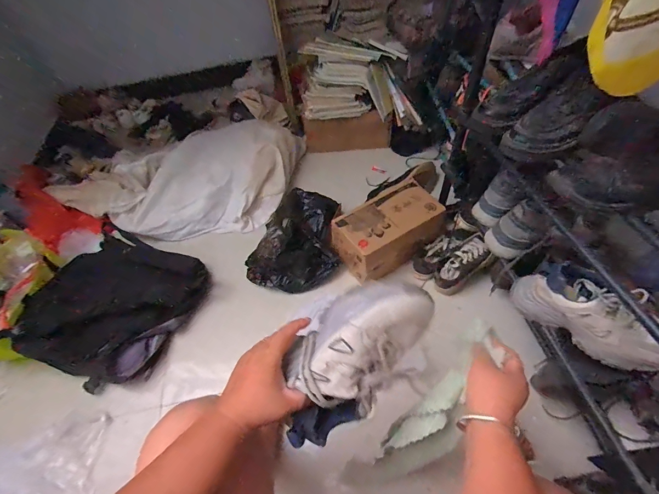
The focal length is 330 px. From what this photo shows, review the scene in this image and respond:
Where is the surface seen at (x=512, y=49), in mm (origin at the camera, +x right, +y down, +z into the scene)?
(477, -516, 864)

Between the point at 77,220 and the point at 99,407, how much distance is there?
0.713 metres

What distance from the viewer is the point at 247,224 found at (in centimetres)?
120.7

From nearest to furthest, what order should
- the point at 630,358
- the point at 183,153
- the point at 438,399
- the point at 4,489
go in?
1. the point at 438,399
2. the point at 630,358
3. the point at 4,489
4. the point at 183,153

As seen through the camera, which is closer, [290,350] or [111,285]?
[290,350]

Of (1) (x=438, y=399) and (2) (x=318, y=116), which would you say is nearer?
(1) (x=438, y=399)

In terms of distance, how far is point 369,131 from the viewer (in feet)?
4.544

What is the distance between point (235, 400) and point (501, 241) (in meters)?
0.632

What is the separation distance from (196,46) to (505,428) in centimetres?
130.2

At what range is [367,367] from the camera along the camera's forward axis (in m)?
0.401

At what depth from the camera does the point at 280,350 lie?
416mm

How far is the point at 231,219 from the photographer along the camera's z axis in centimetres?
126.1

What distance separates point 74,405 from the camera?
868mm

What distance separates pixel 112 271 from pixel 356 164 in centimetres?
98.5

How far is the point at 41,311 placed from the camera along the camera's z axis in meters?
0.966

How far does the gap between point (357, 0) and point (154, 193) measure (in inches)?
42.11

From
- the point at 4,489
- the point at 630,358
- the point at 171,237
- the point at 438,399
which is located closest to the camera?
the point at 438,399

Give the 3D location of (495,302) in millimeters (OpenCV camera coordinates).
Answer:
(455, 153, 907)

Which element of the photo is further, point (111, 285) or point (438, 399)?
point (111, 285)

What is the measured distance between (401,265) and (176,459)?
798mm

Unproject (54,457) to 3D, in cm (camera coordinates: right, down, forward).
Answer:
(-67.2, 51.4, 80.7)

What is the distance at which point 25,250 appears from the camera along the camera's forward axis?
42.72 inches

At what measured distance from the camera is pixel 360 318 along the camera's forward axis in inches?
16.02
